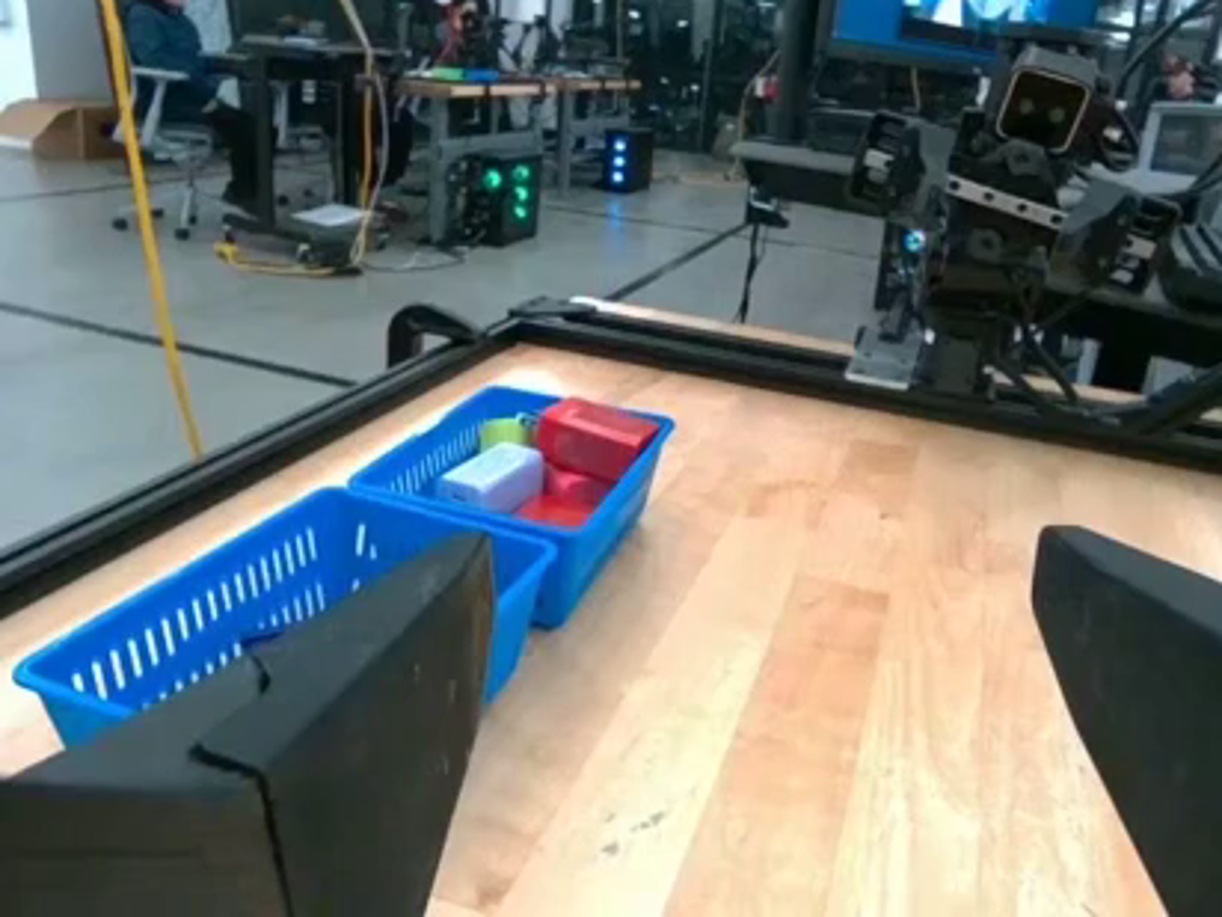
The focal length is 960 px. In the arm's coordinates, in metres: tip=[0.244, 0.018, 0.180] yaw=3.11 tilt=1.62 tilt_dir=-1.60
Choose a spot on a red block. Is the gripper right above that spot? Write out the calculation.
Red block: at (588, 437)
Spot straight below the gripper: below the picture
Offset right in the picture ≈ -0.042 m
Offset up in the picture ≈ 0.392 m
Picture right, in the arm's axes = (cos(yaw), sin(yaw)) = (cos(3.11), sin(3.11)) = (-1.000, 0.032)
Picture up, in the arm's axes = (-sin(yaw), cos(yaw)) = (-0.032, -1.000)
Move = offset right × picture right + offset up × picture up = -0.042 × (-1.000, 0.032) + 0.392 × (-0.032, -1.000) = (0.029, -0.393) m
Goal = tip + move = (0.244, 0.018) + (0.029, -0.393) = (0.273, -0.375) m
Length of the move = √(0.029² + (-0.393)²) = 0.394 m
Lined up (within 0.02 m)? 0.394 ≥ 0.02, so no
